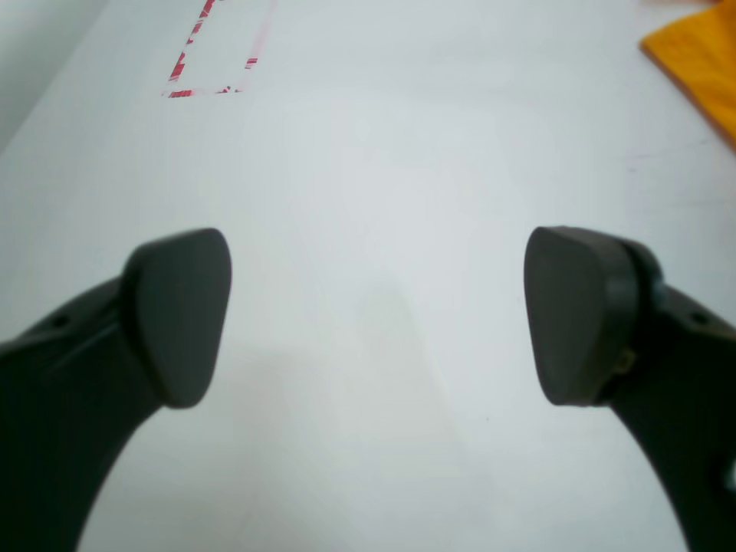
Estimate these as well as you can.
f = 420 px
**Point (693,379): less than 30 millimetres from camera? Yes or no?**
No

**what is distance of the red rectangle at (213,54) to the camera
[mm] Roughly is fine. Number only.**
410

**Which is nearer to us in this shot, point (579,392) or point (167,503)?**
point (579,392)

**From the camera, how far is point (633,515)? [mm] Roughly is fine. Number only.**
155

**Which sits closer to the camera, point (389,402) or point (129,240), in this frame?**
point (389,402)

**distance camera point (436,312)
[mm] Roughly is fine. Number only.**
219

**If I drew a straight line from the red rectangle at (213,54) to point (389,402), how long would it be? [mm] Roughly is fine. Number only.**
381

